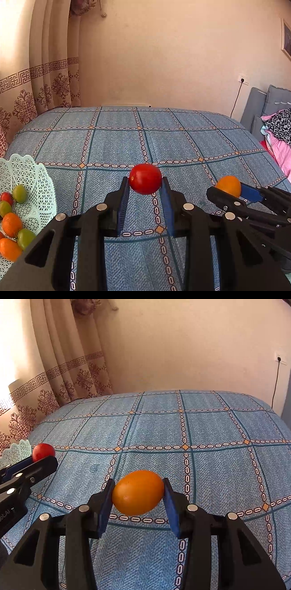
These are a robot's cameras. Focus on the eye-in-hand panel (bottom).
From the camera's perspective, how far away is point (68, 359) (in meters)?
0.547

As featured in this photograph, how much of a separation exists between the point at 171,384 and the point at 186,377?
0.132 meters

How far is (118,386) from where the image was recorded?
3.493 ft

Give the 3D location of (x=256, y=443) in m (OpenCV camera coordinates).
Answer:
(0.221, -0.004, 0.207)

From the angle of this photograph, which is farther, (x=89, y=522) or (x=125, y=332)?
(x=125, y=332)

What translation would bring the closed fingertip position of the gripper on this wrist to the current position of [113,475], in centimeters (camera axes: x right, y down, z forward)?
(-4.6, 1.1, 8.8)

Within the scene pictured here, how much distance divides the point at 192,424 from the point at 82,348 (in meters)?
0.719

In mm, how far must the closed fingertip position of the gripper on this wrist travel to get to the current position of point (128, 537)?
79

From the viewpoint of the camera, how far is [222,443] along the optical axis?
22.8 cm

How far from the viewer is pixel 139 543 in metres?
0.135

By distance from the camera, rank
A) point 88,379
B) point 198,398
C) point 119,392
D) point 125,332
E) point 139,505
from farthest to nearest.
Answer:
point 119,392
point 125,332
point 88,379
point 198,398
point 139,505

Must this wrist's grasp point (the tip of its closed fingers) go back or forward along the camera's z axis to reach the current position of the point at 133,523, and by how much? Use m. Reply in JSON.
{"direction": "forward", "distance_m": 0.028}

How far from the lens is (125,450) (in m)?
0.253

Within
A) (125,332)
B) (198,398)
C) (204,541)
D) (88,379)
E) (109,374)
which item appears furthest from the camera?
(109,374)

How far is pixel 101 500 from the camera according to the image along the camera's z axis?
0.085 metres

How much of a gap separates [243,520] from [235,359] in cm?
110.4

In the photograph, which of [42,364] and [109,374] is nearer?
[42,364]

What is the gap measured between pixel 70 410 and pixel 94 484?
347 mm

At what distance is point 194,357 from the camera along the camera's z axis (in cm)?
81.0

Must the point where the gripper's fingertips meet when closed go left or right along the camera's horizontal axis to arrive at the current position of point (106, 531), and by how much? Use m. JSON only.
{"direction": "left", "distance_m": 0.044}

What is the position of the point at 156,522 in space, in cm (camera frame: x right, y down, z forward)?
(1.4, 9.8, 15.4)

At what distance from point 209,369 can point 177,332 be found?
360mm

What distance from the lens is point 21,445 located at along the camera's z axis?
24.3 centimetres

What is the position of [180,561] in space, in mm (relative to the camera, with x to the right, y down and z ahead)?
(42, 132, 112)

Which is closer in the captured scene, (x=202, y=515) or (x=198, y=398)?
(x=202, y=515)

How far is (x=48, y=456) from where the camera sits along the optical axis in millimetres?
111

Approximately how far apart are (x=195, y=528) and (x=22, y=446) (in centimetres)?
38.1
